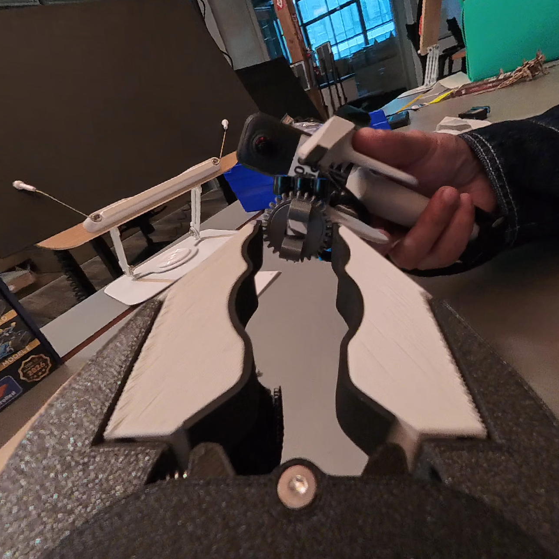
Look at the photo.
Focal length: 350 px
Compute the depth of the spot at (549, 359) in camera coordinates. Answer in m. around 0.209 m
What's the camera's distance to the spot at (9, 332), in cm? around 40.2 cm
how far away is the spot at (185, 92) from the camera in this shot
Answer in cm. around 55.5 cm
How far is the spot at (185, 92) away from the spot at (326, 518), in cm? around 62.4 cm
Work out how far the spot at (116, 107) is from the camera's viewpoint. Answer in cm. around 50.1 cm
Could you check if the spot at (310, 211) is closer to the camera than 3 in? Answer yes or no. no
